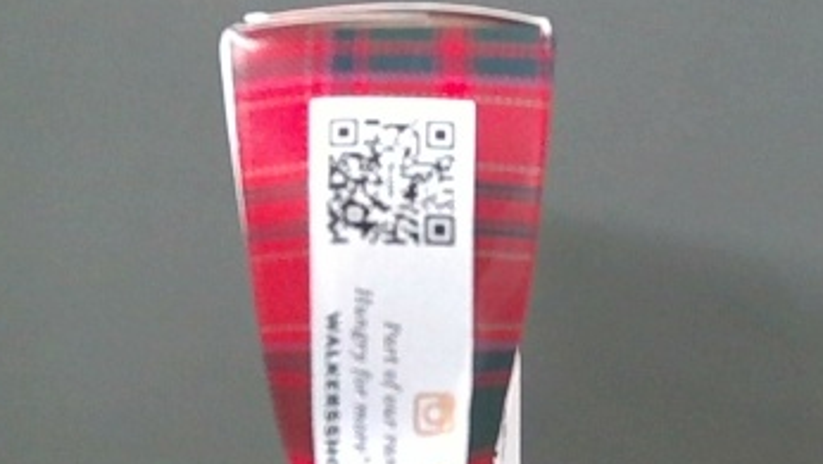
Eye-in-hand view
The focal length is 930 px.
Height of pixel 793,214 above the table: 0.0 cm.
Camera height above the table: 55.4 cm.
